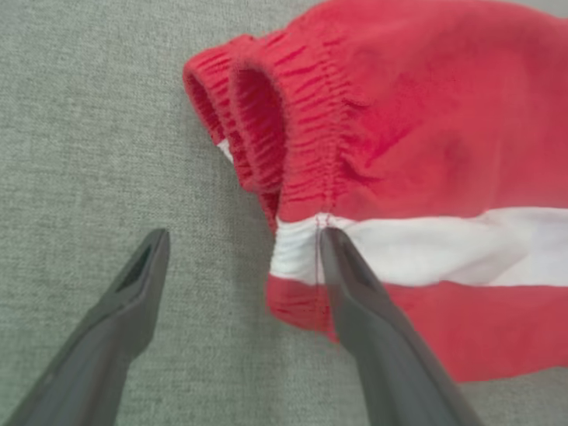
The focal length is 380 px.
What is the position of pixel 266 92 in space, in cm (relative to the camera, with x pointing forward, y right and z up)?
(11.8, -0.5, 3.7)

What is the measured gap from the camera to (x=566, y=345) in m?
0.168

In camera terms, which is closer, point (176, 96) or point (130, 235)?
point (130, 235)

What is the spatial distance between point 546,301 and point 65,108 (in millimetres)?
208

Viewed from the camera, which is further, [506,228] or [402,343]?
[506,228]

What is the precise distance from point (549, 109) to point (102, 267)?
6.92 inches

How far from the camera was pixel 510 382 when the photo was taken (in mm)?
164

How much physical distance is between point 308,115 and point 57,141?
0.282 ft

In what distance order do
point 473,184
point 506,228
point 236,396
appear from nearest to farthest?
point 236,396
point 473,184
point 506,228

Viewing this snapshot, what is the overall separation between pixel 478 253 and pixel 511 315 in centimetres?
3.5

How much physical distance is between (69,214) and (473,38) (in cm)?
14.5

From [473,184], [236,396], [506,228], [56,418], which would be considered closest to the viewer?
[56,418]

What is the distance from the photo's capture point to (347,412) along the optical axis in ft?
0.428

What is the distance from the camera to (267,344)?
12.7 centimetres

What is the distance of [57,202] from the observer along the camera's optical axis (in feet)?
0.380

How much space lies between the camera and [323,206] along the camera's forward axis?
0.117 metres

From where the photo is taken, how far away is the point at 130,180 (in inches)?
5.04

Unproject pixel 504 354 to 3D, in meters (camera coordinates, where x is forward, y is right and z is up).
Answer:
(0.155, 0.087, -0.056)

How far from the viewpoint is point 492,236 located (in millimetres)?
152

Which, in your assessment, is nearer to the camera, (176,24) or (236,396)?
(236,396)

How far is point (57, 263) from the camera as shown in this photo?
10.9cm

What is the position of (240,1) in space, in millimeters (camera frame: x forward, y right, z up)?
(191, -22, 105)

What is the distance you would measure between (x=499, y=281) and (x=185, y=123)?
5.63 inches
